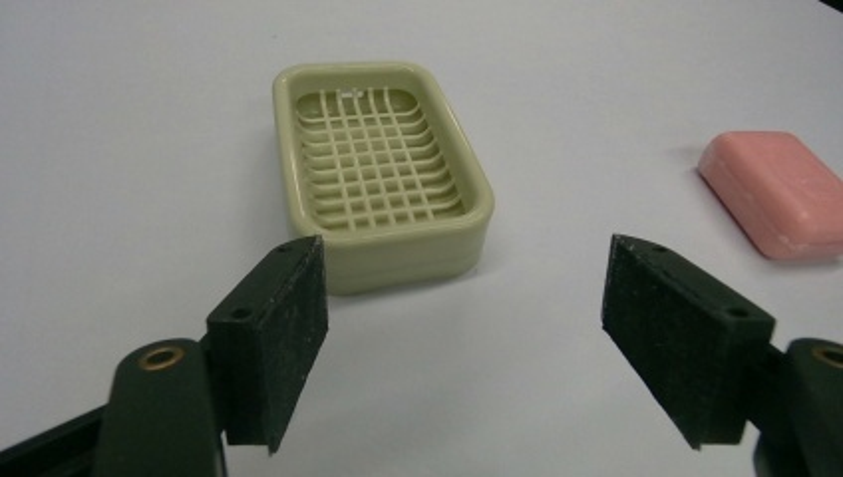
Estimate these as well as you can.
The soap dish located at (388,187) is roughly 84mm across.
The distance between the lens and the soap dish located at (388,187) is 205mm.
